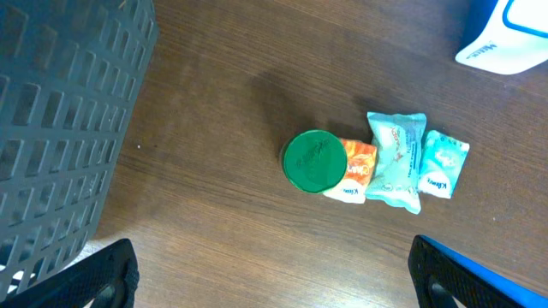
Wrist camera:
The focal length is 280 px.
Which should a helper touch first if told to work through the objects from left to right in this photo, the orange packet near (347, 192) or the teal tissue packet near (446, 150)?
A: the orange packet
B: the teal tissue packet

A

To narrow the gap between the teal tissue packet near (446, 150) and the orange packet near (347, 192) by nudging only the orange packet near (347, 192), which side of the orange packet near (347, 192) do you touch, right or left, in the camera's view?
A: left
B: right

A

